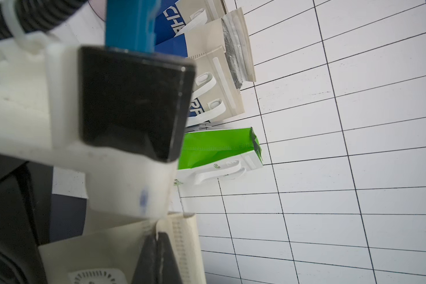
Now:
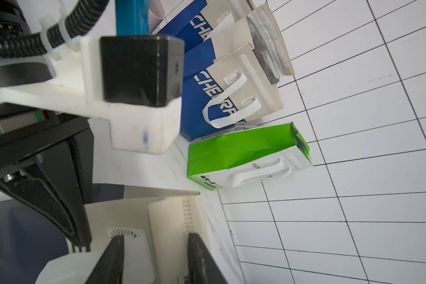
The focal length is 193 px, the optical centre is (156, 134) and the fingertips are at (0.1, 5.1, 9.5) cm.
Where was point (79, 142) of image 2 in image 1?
[33, 172]
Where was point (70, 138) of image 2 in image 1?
[20, 169]
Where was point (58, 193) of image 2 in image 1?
out of view
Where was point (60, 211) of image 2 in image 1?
[1, 263]
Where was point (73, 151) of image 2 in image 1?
[24, 186]
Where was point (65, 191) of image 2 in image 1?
[9, 244]
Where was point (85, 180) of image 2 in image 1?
[40, 218]
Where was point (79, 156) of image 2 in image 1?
[32, 190]
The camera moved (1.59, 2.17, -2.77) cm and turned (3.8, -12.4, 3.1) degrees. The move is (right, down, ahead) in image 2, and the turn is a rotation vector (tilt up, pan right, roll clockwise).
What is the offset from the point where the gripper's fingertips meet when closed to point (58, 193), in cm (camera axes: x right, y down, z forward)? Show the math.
In image 1: out of view, so can't triangulate
Estimated depth ≈ 12.9 cm
Right of the camera ≈ -6.5 cm
Down from the camera ≈ 3.7 cm
From the fingertips = (right, down, depth) − fingertips = (-6.5, 3.7, 12.9) − (0.1, 5.1, 9.5) = (-6.6, -1.4, 3.4) cm
Between the fingers? no
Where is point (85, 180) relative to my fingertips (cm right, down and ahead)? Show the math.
In image 1: (40, 218)
Lens distortion: small
With the camera's turn undone = (40, 218) rotated by (-3.8, 12.4, -3.1) degrees = (93, 230)
Shift in y = 230 − 180 = 50 px
Pixels from centre = 230 − 134 = 96 px
Depth = (focal length × move down − pixels from centre × move ahead) ÷ shift = (193 × 2.17 − 96 × (-2.77)) ÷ 50 = (418.81 − (-265.92)) ÷ 50 = 684.73 ÷ 50 = 13.7 cm
Right of the camera ≈ -5.0 cm
Down from the camera ≈ 3.0 cm
From the fingertips = (right, down, depth) − fingertips = (-5.0, 3.0, 13.7) − (0.1, 5.1, 9.5) = (-5.1, -2.1, 4.2) cm
Between the fingers? no
